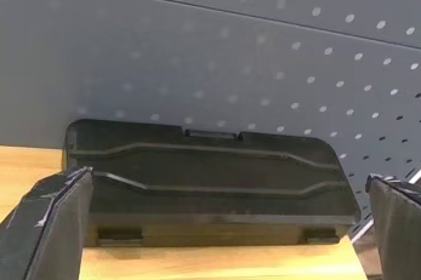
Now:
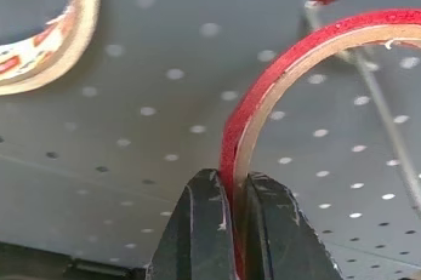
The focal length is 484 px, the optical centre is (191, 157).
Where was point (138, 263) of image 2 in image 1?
[243, 125]
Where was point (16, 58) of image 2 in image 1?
out of view
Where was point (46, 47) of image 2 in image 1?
out of view
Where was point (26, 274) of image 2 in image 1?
[148, 141]
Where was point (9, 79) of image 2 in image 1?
out of view
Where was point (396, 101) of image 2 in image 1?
out of view
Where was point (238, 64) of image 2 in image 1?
out of view
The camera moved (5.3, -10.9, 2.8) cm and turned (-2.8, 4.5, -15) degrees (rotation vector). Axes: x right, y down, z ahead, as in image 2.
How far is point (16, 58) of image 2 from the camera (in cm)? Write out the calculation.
In image 1: out of view, so can't triangulate
Estimated depth ≈ 15.6 cm
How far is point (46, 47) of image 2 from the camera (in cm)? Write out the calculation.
In image 1: out of view, so can't triangulate
Estimated depth ≈ 14.8 cm
